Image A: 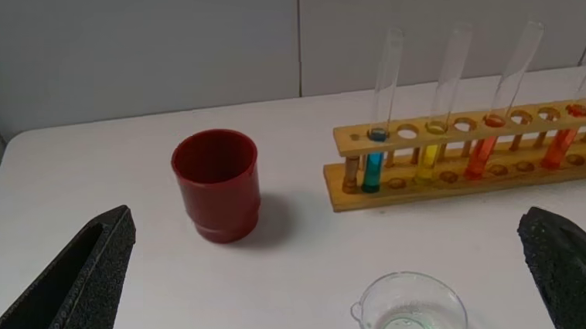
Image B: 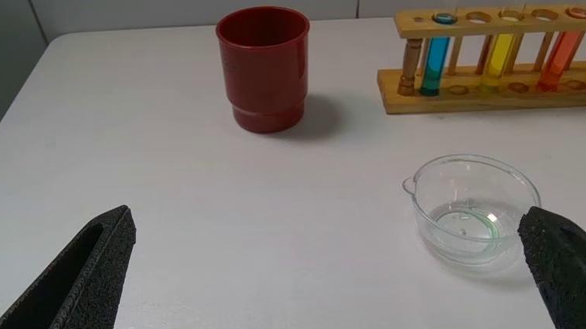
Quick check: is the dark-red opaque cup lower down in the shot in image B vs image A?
no

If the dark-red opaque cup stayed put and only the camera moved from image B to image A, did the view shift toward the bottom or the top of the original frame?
the top

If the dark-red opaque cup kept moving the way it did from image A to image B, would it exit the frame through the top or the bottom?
the top

